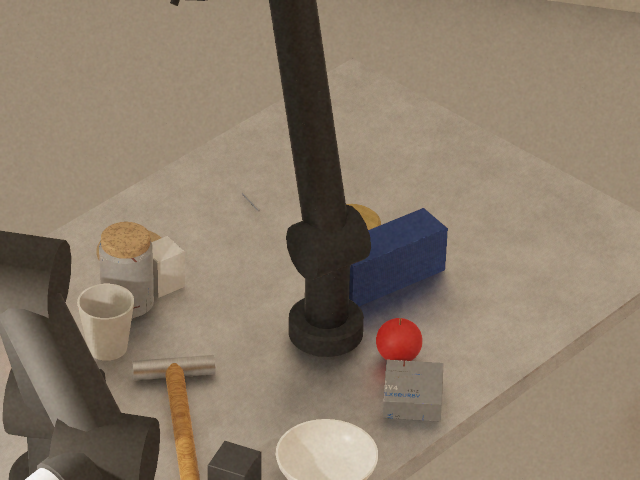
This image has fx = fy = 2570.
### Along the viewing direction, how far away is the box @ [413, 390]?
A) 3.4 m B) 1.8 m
A)

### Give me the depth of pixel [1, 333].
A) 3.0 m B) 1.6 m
A)

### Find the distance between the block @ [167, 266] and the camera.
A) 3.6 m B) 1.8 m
A)

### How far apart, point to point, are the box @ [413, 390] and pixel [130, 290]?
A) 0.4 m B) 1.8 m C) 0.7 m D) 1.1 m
A)

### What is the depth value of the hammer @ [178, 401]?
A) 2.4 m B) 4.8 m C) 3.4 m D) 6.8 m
C)

